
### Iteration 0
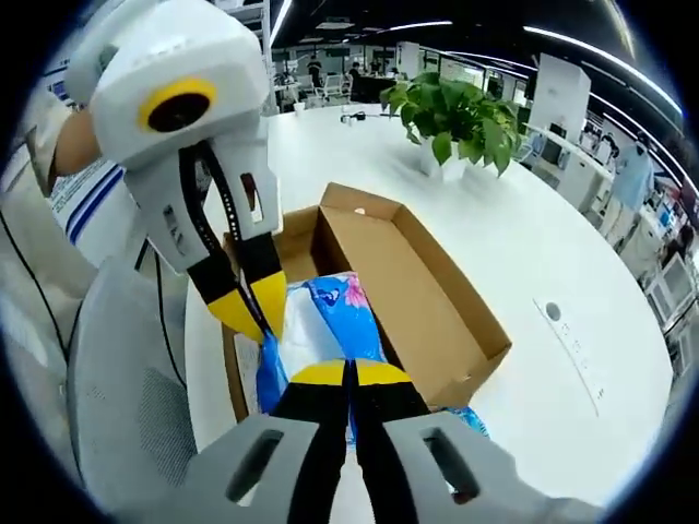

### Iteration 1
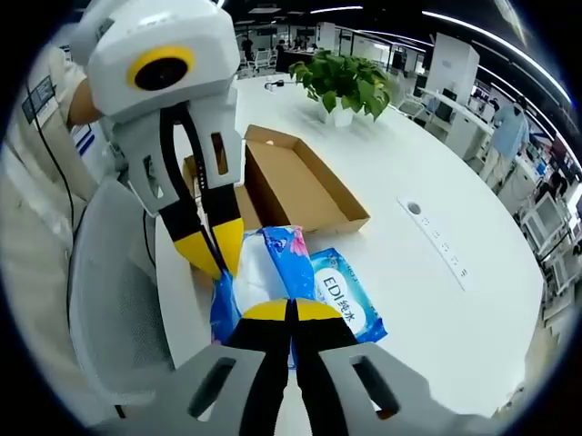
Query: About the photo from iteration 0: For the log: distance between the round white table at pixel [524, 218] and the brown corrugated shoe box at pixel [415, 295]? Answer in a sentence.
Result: In the real scene, the round white table at pixel [524, 218] and the brown corrugated shoe box at pixel [415, 295] are separated by 0.445 m, point to point.
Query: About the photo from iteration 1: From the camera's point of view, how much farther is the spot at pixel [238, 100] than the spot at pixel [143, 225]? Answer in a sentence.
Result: How much farther the spot at pixel [238, 100] is than the spot at pixel [143, 225] from the camera: 0.538 m.
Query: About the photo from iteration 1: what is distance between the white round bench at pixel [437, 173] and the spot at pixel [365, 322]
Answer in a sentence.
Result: The straight-line distance between the white round bench at pixel [437, 173] and the spot at pixel [365, 322] is 0.579 m.
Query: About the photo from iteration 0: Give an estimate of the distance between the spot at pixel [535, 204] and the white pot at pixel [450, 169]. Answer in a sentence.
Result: As the crow flies, the spot at pixel [535, 204] to the white pot at pixel [450, 169] is 0.308 m.
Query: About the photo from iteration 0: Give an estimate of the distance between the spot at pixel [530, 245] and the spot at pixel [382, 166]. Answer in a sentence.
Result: The distance separating the spot at pixel [530, 245] and the spot at pixel [382, 166] is roughly 0.451 m.
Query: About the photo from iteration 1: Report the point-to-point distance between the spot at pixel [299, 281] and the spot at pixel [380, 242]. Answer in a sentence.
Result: The distance from the spot at pixel [299, 281] to the spot at pixel [380, 242] is 0.272 m.
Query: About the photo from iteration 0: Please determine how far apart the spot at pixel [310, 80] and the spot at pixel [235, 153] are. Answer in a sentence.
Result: The segment joining the spot at pixel [310, 80] and the spot at pixel [235, 153] has a length of 6.296 m.
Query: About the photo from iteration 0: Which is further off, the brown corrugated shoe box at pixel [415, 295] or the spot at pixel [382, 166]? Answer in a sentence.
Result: Between the brown corrugated shoe box at pixel [415, 295] and the spot at pixel [382, 166], the greater distance from the camera belongs to the spot at pixel [382, 166].
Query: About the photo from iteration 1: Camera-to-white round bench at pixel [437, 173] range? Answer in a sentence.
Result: Looking through the camera, the white round bench at pixel [437, 173] is about 0.517 m away.
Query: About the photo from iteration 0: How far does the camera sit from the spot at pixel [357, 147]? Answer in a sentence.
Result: Along the camera's viewing axis, the spot at pixel [357, 147] is 0.733 m out.
